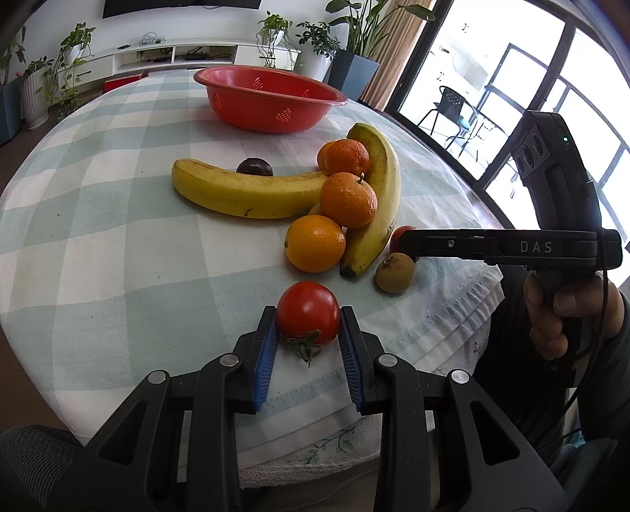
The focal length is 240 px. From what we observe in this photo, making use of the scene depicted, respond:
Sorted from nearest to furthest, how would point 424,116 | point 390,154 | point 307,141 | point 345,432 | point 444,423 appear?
point 444,423, point 345,432, point 390,154, point 307,141, point 424,116

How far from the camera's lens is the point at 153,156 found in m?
0.183

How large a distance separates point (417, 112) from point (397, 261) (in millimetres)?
3035

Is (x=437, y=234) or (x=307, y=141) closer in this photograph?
(x=437, y=234)

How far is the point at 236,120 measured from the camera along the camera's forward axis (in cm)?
23.0

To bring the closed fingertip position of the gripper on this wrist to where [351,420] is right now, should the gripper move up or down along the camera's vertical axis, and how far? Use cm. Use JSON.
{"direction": "down", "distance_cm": 5.2}

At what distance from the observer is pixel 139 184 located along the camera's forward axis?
15.8 cm

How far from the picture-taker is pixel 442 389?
0.063 metres

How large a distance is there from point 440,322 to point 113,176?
0.291 meters

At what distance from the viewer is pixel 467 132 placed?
7.379ft

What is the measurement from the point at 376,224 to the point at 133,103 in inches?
14.74

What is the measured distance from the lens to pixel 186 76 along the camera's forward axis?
0.362 m

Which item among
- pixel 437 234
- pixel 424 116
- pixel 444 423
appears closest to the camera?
pixel 444 423

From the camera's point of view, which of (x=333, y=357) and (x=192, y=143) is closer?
(x=333, y=357)

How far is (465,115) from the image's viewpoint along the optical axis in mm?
1930

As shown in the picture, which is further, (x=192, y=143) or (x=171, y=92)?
(x=171, y=92)

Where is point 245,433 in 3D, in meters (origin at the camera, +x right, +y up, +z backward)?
(-0.028, -0.081, -0.084)

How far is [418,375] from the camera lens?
0.066 meters

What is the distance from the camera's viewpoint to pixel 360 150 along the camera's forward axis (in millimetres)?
184

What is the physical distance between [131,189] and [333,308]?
175 millimetres

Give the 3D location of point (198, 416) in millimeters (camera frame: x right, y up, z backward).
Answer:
(-29, -45, -50)

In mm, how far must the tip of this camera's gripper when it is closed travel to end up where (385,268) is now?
64

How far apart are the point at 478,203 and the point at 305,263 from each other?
2.226 metres

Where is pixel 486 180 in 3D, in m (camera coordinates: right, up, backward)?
(1.586, 0.635, -1.645)

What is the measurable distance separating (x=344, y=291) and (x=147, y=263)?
12.6cm

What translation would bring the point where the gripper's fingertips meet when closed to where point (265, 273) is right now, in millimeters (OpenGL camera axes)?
(-25, 22, -16)

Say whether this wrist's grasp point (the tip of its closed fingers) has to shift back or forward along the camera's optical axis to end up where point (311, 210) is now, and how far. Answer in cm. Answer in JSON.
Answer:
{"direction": "forward", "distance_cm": 4.2}
